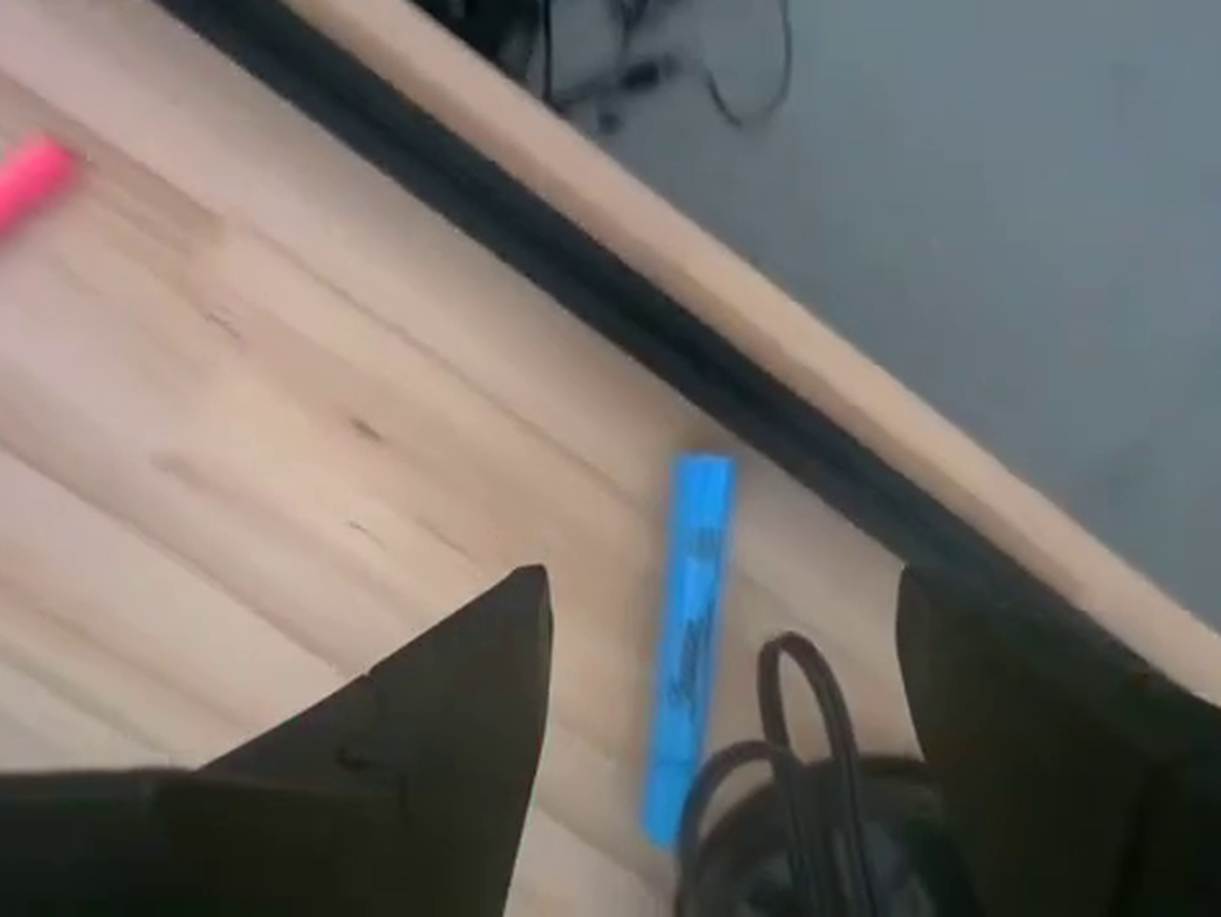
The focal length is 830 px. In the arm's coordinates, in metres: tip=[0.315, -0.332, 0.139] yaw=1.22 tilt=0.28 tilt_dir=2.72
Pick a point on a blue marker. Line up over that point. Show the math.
Blue marker: at (701, 499)
Spot straight below the gripper: (679, 488)
Offset right in the image ≈ 0.005 m
Offset up in the image ≈ -0.003 m
Image right, in the arm's axes = (cos(yaw), sin(yaw)) = (cos(1.22), sin(1.22)) = (0.344, 0.939)
Image up, in the arm's axes = (-sin(yaw), cos(yaw)) = (-0.939, 0.344)
Move = offset right * image right + offset up * image up = 0.005 * (0.344, 0.939) + (-0.003) * (-0.939, 0.344) = (0.005, 0.004) m
Target = tip + move = (0.315, -0.332) + (0.005, 0.004) = (0.320, -0.328) m
Distance to move = sqrt(0.005^2 + 0.004^2) = 0.006 m
Lined up already (within 0.02 m)? 0.006 < 0.02, so yes
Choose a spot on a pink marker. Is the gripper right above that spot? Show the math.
Pink marker: at (31, 174)
Spot straight below the gripper: (679, 488)
Offset right in the image ≈ -0.183 m
Offset up in the image ≈ 0.089 m
Image right, in the arm's axes = (cos(yaw), sin(yaw)) = (cos(1.22), sin(1.22)) = (0.344, 0.939)
Image up, in the arm's axes = (-sin(yaw), cos(yaw)) = (-0.939, 0.344)
Move = offset right * image right + offset up * image up = -0.183 * (0.344, 0.939) + 0.089 * (-0.939, 0.344) = (-0.147, -0.141) m
Target = tip + move = (0.315, -0.332) + (-0.147, -0.141) = (0.168, -0.473) m
Distance to move = sqrt((-0.147)^2 + (-0.141)^2) = 0.204 m
Lined up (within 0.02 m)? 0.204 >= 0.02, so no
